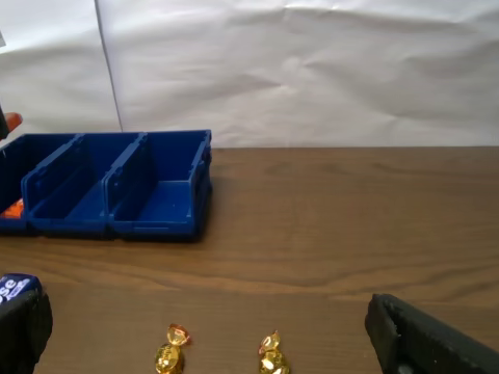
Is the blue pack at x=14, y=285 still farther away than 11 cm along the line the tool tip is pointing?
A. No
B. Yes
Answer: B. Yes
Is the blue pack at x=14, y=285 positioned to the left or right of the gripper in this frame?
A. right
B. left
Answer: B. left
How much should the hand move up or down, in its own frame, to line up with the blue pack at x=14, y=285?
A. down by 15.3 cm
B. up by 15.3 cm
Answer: A. down by 15.3 cm
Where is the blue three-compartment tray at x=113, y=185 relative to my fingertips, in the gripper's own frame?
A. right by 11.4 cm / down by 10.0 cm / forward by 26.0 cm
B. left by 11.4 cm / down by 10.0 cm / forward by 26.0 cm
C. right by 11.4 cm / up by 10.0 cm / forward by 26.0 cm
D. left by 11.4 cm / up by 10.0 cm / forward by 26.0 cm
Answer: B. left by 11.4 cm / down by 10.0 cm / forward by 26.0 cm
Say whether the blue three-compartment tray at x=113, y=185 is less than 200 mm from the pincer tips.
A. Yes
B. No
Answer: B. No
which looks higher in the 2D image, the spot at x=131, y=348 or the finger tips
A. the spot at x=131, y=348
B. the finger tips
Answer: B. the finger tips
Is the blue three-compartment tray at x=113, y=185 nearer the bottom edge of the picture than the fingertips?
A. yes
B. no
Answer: B. no
